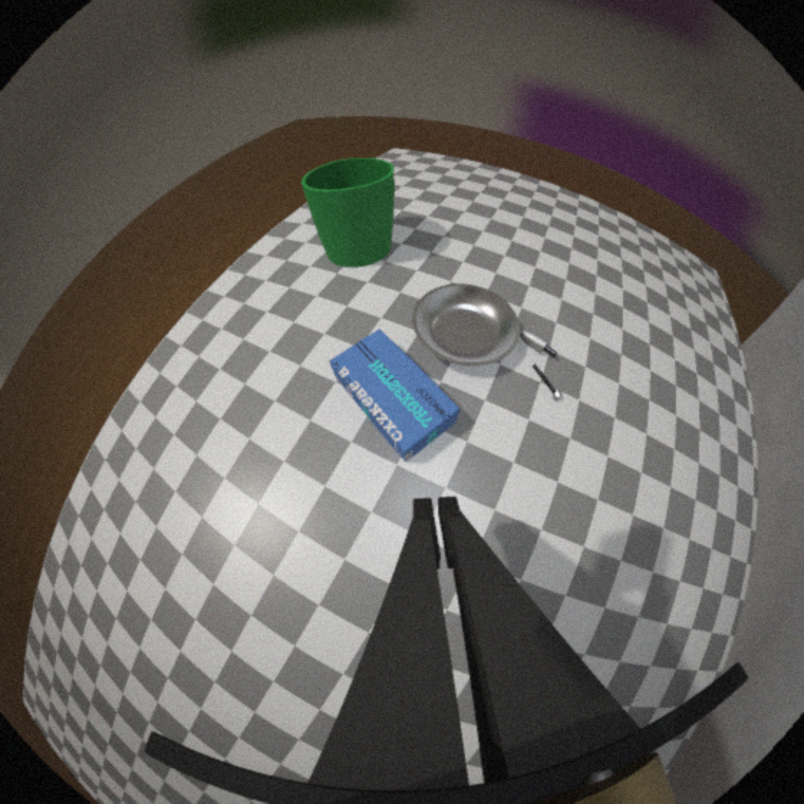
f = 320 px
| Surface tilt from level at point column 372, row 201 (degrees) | 88 degrees |
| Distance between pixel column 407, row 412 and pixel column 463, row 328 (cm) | 9.2 centimetres |
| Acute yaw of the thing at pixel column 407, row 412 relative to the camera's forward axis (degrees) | 35 degrees |
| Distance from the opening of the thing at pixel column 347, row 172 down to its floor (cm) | 8.0 centimetres |
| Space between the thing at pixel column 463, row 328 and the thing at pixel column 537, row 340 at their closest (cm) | 0.7 centimetres |
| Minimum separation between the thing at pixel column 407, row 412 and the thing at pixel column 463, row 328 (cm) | 1.6 centimetres |
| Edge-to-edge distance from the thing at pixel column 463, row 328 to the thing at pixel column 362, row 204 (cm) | 7.3 centimetres |
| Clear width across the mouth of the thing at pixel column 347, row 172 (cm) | 7.3 centimetres |
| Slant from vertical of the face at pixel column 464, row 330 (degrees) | 90 degrees |
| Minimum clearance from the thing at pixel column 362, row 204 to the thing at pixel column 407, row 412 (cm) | 9.6 centimetres |
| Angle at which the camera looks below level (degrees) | 63 degrees |
